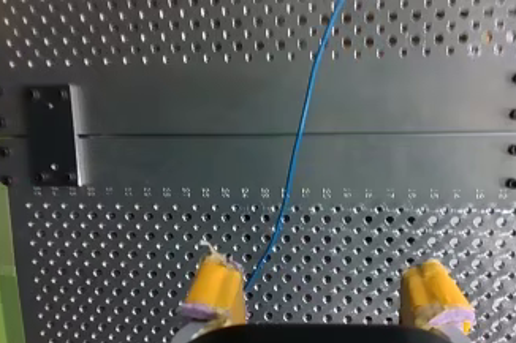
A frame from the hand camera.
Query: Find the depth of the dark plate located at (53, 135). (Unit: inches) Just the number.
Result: 18.7
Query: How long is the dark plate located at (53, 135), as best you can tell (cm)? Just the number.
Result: 9.7
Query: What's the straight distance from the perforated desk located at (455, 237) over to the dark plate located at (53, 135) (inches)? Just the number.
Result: 15.9
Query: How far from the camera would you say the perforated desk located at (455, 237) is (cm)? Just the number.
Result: 44.3
